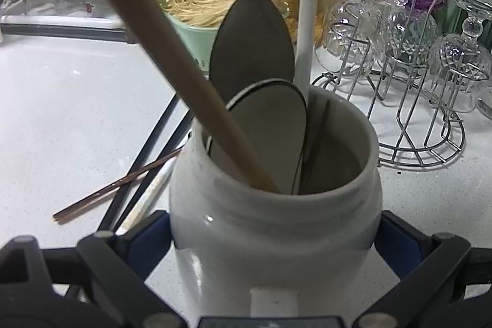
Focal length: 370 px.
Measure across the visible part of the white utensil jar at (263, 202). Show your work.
True size: about 6.9 cm
Edge pixels: (169, 206), (382, 199)
Size in pixels = sqrt((382 - 169)^2 + (206 - 199)^2) = 213 px
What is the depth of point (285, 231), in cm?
9.9
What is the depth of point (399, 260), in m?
0.11
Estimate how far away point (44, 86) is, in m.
0.35
